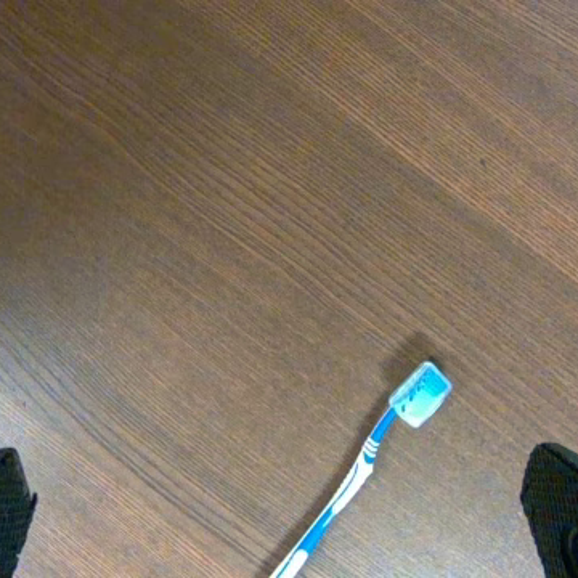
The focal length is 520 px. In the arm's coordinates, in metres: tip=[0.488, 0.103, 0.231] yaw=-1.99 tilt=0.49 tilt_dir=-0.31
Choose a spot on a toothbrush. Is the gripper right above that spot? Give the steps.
Toothbrush: at (415, 402)
Going straight down, the gripper lands at: (303, 355)
Error right in the image ≈ 0.069 m
Error up in the image ≈ -0.026 m
Image right, in the arm's axes = (cos(yaw), sin(yaw)) = (cos(-1.99), sin(-1.99)) = (-0.407, -0.913)
Image up, in the arm's axes = (-sin(yaw), cos(yaw)) = (0.913, -0.407)
Move = error right * image right + error up * image up = 0.069 * (-0.407, -0.913) + (-0.026) * (0.913, -0.407) = (-0.052, -0.052) m
New position = tip + move = (0.488, 0.103) + (-0.052, -0.052) = (0.436, 0.051) m
Distance to move = sqrt((-0.052)^2 + (-0.052)^2) = 0.074 m
Lined up (within 0.02 m)? 0.074 >= 0.02, so no
